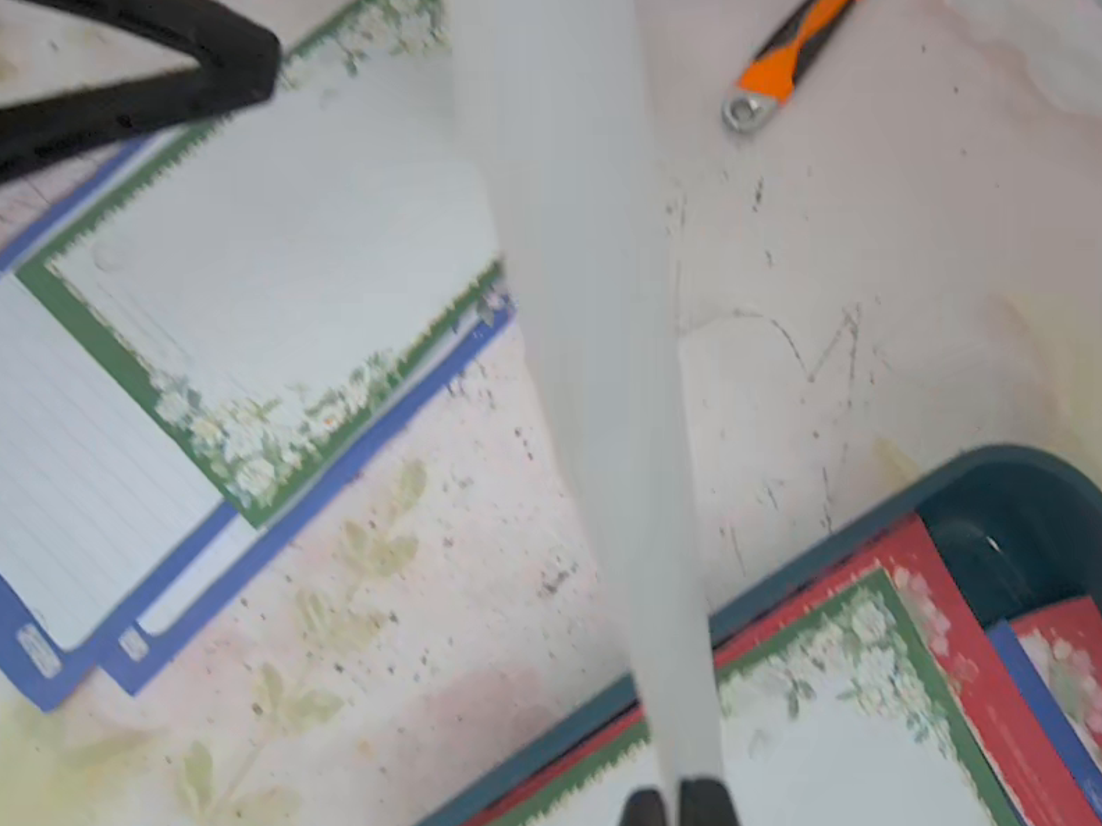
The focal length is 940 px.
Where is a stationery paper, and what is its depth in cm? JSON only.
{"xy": [150, 387], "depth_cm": 43.1}
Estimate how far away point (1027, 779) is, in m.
0.414
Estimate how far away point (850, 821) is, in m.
0.398
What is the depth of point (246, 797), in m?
0.383
